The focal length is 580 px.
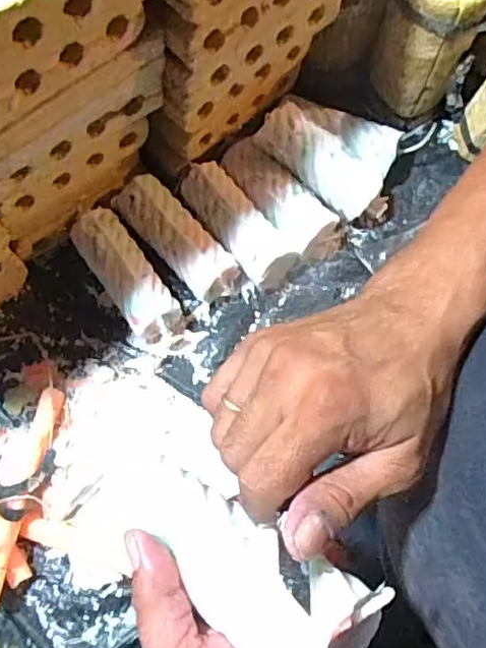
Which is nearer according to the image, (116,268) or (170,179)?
(116,268)

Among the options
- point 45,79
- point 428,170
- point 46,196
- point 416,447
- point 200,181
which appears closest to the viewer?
point 416,447

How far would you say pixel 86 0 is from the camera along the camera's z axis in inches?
13.97

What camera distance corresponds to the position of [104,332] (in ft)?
1.918

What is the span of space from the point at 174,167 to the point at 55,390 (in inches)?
10.31

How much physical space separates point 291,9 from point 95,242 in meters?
0.270

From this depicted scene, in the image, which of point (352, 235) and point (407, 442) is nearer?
point (407, 442)

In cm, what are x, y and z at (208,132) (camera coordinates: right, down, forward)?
(-3.5, -19.2, 58.8)

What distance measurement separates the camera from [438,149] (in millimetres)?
663

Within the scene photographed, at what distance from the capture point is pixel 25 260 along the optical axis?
601 mm

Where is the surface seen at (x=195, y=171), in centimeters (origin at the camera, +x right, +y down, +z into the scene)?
(-4.9, -15.6, 59.8)

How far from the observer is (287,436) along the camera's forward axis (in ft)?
0.753

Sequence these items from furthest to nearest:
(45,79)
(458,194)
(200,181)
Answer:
1. (200,181)
2. (45,79)
3. (458,194)

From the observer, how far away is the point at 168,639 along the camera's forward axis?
0.231 meters

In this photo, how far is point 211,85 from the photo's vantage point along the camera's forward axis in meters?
0.511

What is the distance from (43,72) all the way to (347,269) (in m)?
0.347

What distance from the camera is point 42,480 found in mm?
502

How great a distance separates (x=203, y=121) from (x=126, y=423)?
299mm

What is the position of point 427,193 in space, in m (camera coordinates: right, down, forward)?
(0.202, -0.142, 0.645)

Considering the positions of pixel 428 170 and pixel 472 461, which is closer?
pixel 472 461

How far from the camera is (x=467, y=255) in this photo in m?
0.287

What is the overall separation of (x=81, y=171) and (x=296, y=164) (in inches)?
8.33

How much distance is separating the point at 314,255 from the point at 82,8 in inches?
13.19
